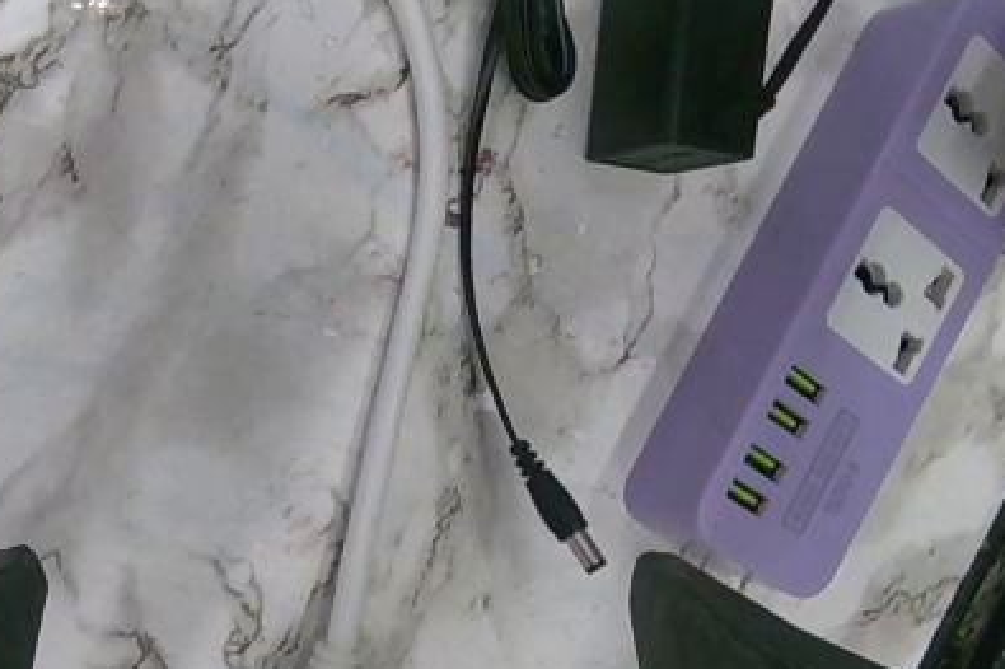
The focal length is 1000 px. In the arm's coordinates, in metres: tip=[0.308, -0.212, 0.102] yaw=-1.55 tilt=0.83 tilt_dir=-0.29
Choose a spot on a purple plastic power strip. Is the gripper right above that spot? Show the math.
Purple plastic power strip: at (764, 464)
Going straight down, the gripper lands at: (233, 499)
Gap right in the image ≈ 0.125 m
Gap up in the image ≈ 0.006 m
Image right, in the arm's axes = (cos(yaw), sin(yaw)) = (cos(-1.55), sin(-1.55)) = (0.021, -1.000)
Image up, in the arm's axes = (-sin(yaw), cos(yaw)) = (1.000, 0.021)
Move = gap right * image right + gap up * image up = 0.125 * (0.021, -1.000) + 0.006 * (1.000, 0.021) = (0.009, -0.125) m
Goal = tip + move = (0.308, -0.212) + (0.009, -0.125) = (0.317, -0.337) m
Distance to move = sqrt(0.009^2 + (-0.125)^2) = 0.125 m
Lined up (within 0.02 m)? 0.125 >= 0.02, so no
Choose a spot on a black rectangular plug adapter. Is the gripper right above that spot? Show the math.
Black rectangular plug adapter: at (685, 19)
Going straight down, the gripper lands at: (233, 499)
Gap right in the image ≈ 0.093 m
Gap up in the image ≈ 0.105 m
Image right, in the arm's axes = (cos(yaw), sin(yaw)) = (cos(-1.55), sin(-1.55)) = (0.021, -1.000)
Image up, in the arm's axes = (-sin(yaw), cos(yaw)) = (1.000, 0.021)
Move = gap right * image right + gap up * image up = 0.093 * (0.021, -1.000) + 0.105 * (1.000, 0.021) = (0.107, -0.091) m
Goal = tip + move = (0.308, -0.212) + (0.107, -0.091) = (0.415, -0.303) m
Distance to move = sqrt(0.107^2 + (-0.091)^2) = 0.140 m
Lined up (within 0.02 m)? 0.140 >= 0.02, so no
